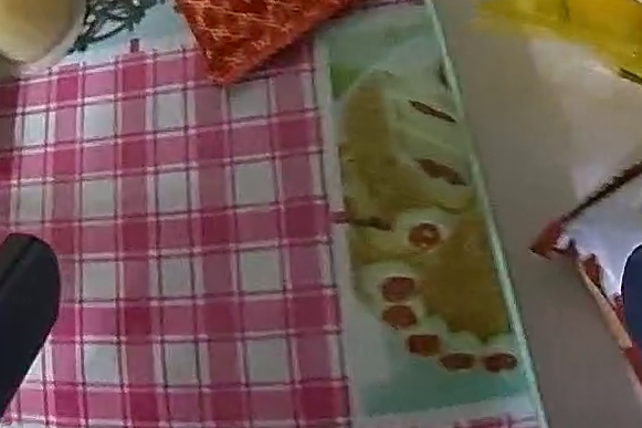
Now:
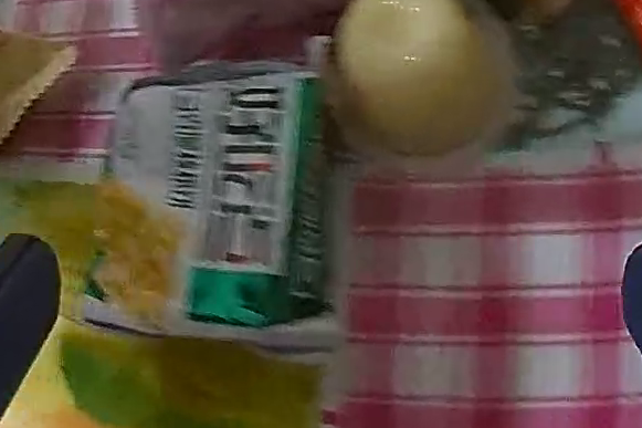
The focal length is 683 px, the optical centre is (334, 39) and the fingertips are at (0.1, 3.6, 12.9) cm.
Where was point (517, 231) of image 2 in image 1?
[80, 104]
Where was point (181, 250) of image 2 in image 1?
out of view
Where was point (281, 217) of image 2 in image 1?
out of view
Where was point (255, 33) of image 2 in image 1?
out of view
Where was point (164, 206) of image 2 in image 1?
out of view
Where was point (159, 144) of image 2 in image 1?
out of view
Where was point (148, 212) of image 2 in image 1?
out of view
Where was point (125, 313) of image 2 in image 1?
out of view
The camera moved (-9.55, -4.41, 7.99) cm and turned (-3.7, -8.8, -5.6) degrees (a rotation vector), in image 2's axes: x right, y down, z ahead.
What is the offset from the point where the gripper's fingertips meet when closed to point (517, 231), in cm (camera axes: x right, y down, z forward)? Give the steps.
Same point in image 1: (80, 104)
Lens distortion: too large to triangulate
Depth by eye ≈ 15.0 cm
Right of the camera ≈ 4.2 cm
Down from the camera ≈ 4.5 cm
From the fingertips = (right, down, depth) − fingertips = (4.2, 4.5, 15.0) − (0.1, 3.6, 12.9) = (4.1, 0.9, 2.1) cm
Would the fingertips close on that exact spot? no
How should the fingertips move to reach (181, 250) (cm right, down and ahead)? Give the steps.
Same point in image 1: out of view, so can't triangulate
Depth by eye ≈ 14.2 cm
Right of the camera ≈ -3.3 cm
Down from the camera ≈ 4.6 cm
From the fingertips = (right, down, depth) − fingertips = (-3.3, 4.6, 14.2) − (0.1, 3.6, 12.9) = (-3.4, 1.0, 1.3) cm
Would the fingertips close on that exact spot? maybe
